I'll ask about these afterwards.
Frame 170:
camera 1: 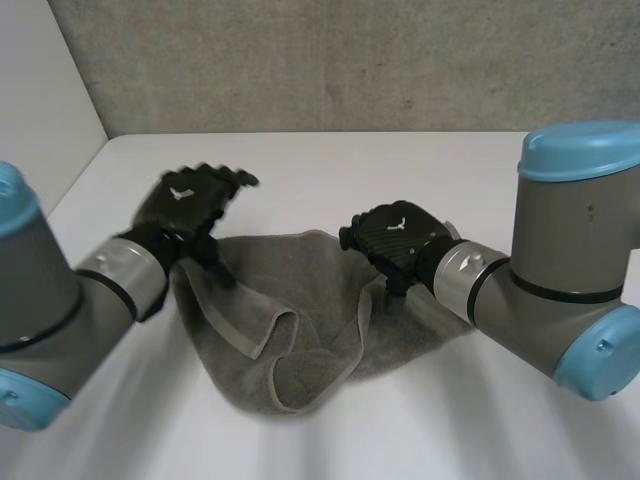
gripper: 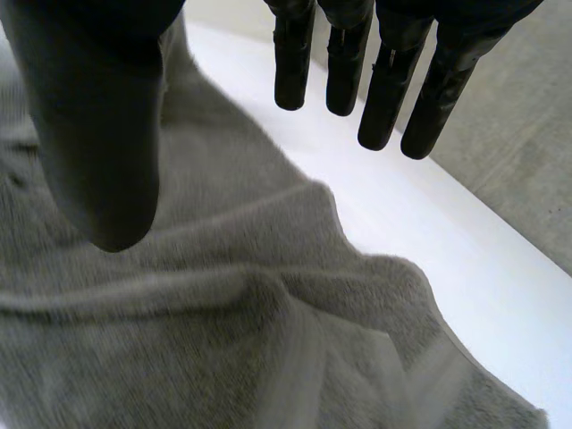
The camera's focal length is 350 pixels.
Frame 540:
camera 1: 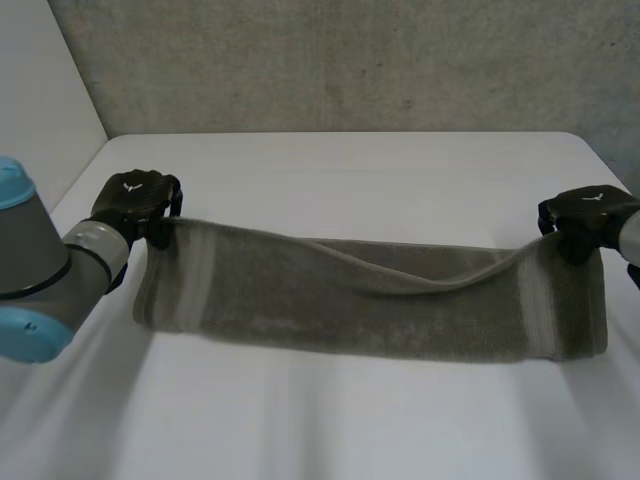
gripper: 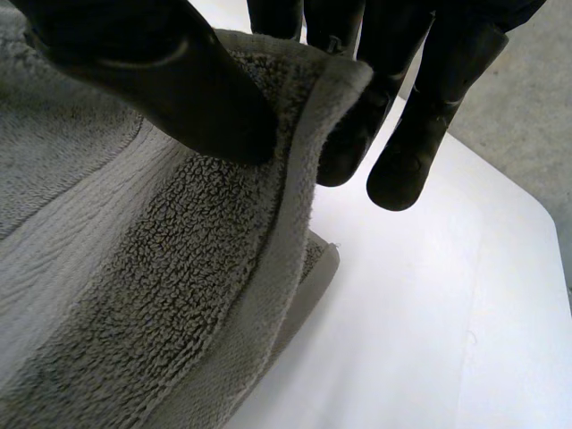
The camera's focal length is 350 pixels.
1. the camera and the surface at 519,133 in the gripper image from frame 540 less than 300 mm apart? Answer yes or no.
no
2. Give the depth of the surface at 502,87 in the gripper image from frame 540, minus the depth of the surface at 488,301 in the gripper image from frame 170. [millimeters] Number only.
113
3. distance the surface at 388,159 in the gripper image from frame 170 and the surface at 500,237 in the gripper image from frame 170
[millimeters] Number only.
213
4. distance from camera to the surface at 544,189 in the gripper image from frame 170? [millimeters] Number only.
554
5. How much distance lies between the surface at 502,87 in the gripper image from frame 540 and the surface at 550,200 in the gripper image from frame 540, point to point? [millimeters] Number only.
204
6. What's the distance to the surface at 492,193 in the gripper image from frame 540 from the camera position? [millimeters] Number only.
523
